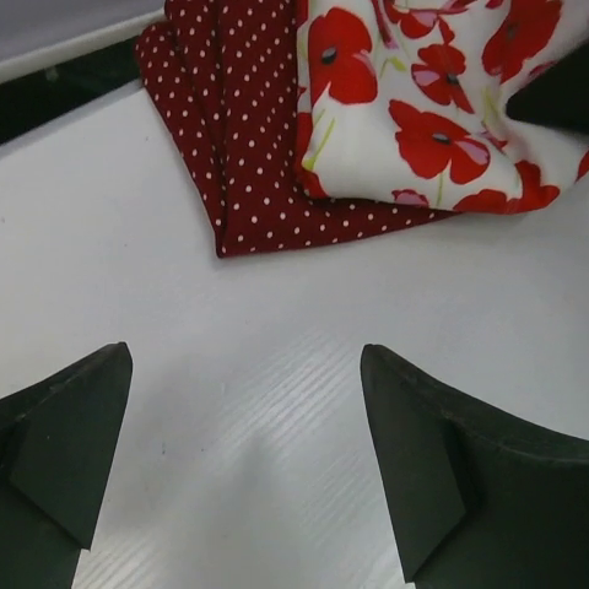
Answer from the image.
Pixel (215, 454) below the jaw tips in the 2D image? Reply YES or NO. YES.
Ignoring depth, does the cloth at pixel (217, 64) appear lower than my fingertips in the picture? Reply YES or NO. NO.
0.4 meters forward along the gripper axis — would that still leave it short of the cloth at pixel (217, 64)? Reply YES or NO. NO.
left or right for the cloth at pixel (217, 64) Left.
